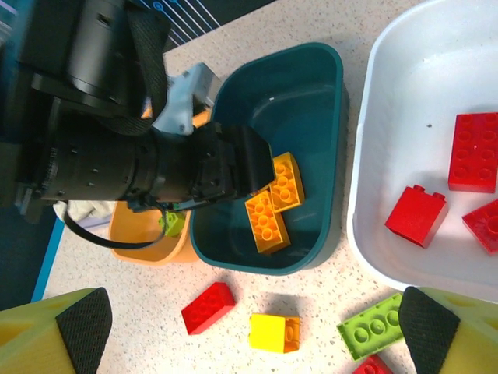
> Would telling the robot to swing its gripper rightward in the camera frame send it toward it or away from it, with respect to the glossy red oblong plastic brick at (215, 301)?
Away from it
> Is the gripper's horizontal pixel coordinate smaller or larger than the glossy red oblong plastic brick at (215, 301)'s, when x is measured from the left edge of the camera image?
Larger
